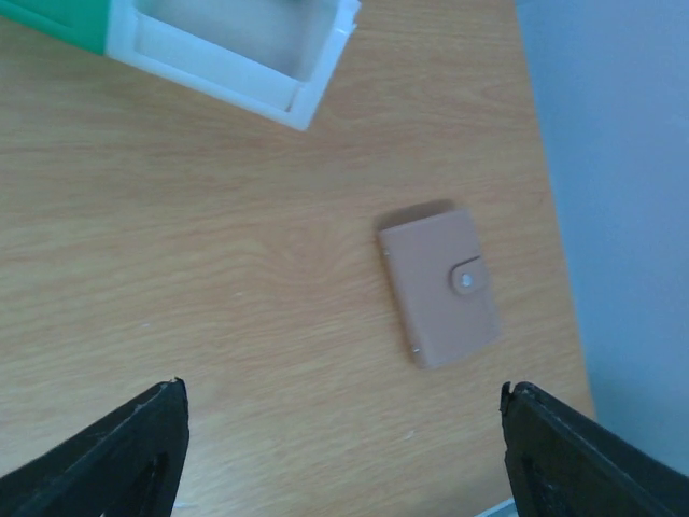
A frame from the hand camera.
* **the spot at pixel column 571, row 331 distance from viewpoint (m):** 0.385
* **depth of the spot at pixel column 352, row 304 (m):** 0.304
* **the spot at pixel column 97, row 307 depth from viewpoint (m):** 0.243
* **depth to the spot at pixel column 337, row 282 (m):** 0.301
* **the spot at pixel column 170, row 252 range from camera (m):** 0.261
* **the spot at pixel column 535, row 321 depth value (m):** 0.370
* **range to the spot at pixel column 321, row 196 (m):** 0.303
